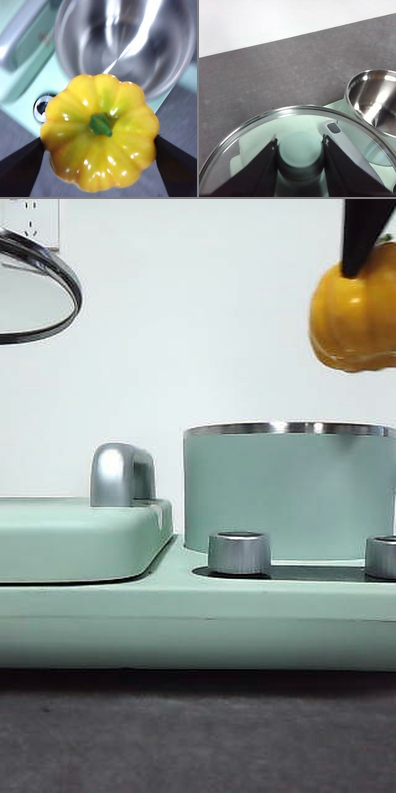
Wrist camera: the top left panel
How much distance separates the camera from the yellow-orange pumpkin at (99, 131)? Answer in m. Approx. 0.102 m.
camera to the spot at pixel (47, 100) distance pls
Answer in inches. Approx. 10.6 in.
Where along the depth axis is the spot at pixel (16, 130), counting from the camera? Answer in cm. Approx. 34.3 cm.
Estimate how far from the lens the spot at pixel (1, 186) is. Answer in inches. Approx. 3.0 in.
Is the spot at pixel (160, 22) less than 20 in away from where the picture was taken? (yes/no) Yes.
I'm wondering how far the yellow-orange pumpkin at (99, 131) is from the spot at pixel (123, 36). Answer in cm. Approx. 20.2 cm.
